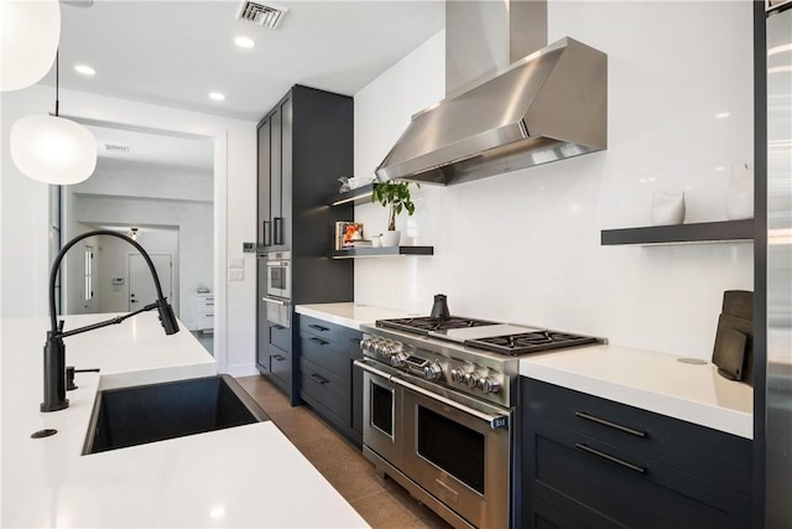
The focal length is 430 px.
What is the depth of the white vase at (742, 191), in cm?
135.4
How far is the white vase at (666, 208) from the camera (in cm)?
158.0
